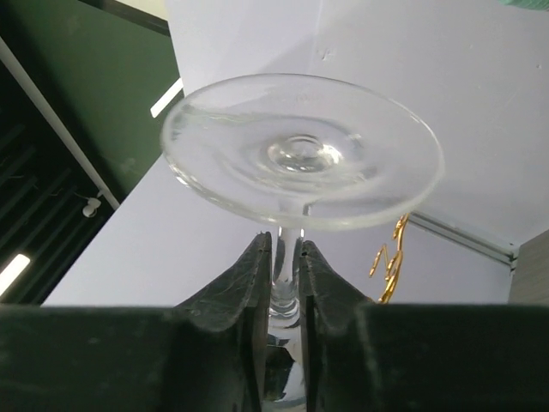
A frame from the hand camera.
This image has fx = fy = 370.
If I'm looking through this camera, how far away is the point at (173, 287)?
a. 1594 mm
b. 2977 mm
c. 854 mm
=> c. 854 mm
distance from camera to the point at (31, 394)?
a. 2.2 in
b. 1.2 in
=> b. 1.2 in
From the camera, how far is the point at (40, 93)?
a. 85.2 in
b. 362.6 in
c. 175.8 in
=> a. 85.2 in
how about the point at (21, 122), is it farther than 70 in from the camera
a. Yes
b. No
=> a. Yes
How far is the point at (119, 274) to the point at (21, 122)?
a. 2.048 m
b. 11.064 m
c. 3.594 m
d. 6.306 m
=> a. 2.048 m
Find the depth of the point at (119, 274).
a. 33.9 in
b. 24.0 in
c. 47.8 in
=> a. 33.9 in
